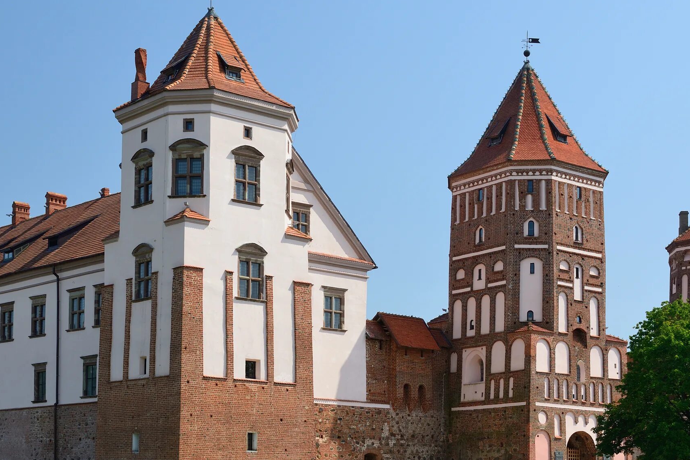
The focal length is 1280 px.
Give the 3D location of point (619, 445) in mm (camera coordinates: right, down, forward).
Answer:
(11270, 8845, 52867)

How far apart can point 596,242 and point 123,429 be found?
27.1m

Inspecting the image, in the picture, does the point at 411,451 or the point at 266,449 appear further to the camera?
the point at 411,451

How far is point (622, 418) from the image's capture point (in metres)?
51.9

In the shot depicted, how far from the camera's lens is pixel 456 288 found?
66904mm

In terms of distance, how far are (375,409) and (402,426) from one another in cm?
242

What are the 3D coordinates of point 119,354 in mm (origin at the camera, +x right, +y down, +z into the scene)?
(-9226, 5077, 51744)

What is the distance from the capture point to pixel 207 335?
162ft

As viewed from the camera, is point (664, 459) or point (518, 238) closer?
point (664, 459)

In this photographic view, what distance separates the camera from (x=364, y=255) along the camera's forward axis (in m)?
60.4

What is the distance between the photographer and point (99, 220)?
6084 cm

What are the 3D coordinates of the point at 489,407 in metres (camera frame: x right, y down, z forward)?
(7.06, 8.69, 62.57)

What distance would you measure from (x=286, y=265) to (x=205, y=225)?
4.59 m

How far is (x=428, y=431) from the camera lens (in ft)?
207

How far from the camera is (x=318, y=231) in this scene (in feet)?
193

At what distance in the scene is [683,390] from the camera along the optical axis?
4952 cm

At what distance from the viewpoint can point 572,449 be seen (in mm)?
62837

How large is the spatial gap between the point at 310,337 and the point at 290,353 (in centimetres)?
115

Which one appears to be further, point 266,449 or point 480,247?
point 480,247

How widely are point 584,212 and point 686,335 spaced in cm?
1556

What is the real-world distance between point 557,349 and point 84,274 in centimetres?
2310
